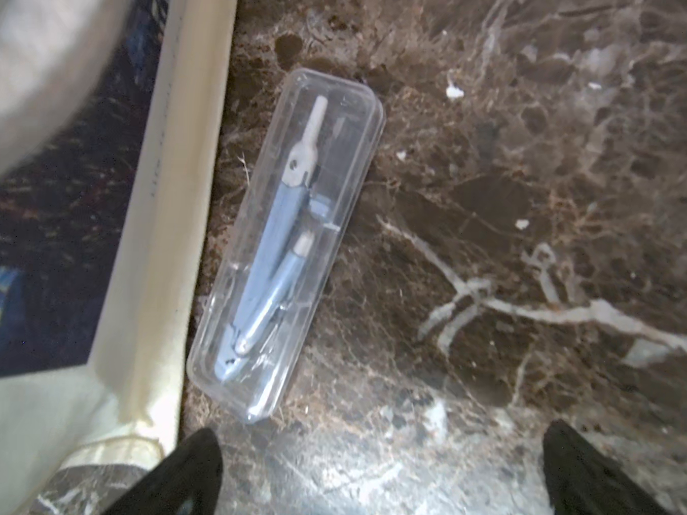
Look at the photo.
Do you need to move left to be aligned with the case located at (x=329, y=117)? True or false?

True

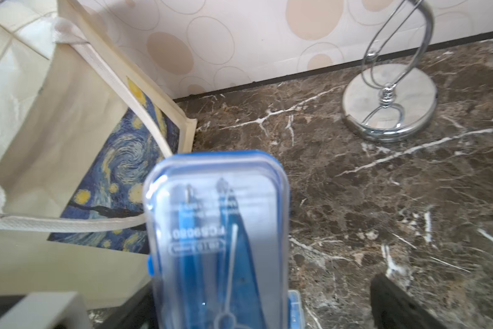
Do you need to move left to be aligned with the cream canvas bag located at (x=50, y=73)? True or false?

True

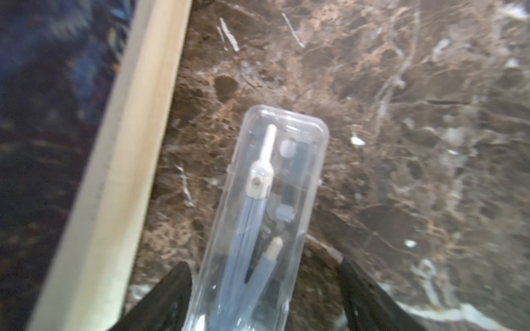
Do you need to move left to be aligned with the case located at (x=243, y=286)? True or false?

True

